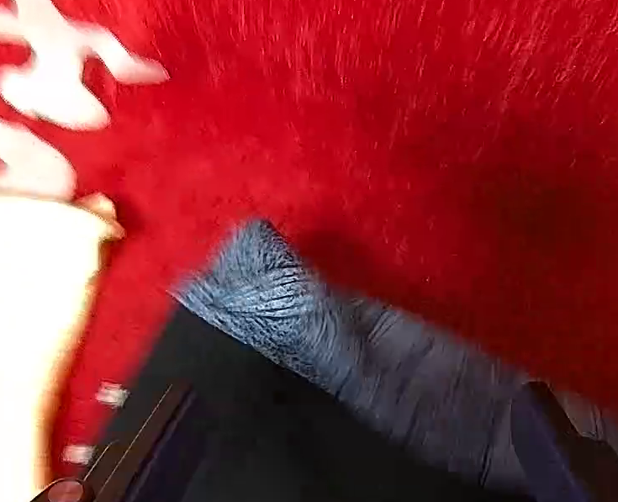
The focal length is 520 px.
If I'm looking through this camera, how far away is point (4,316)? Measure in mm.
About 217 mm from the camera.

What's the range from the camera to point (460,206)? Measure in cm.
About 23.7 cm.

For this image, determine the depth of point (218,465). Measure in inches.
I'd say 6.5 in.

